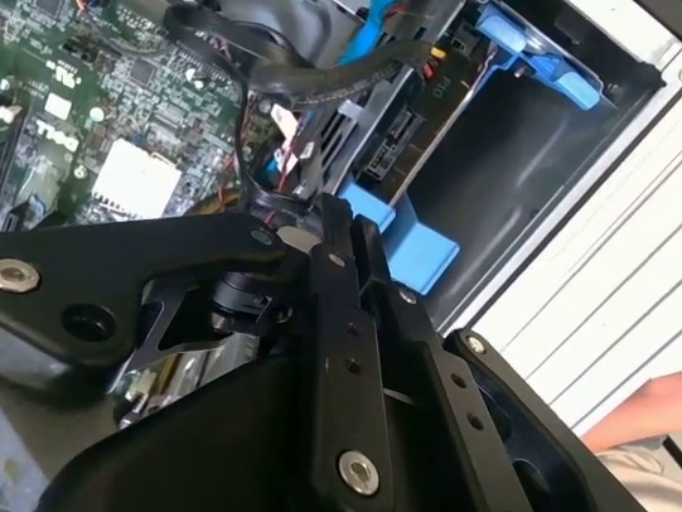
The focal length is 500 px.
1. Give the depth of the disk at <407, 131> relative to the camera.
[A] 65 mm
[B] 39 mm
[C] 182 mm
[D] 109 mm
[C] 182 mm
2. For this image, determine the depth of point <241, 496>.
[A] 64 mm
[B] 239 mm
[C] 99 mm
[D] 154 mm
[A] 64 mm
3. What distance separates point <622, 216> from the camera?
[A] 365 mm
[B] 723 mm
[A] 365 mm
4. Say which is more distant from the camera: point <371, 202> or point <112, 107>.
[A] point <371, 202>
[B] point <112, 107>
[B] point <112, 107>
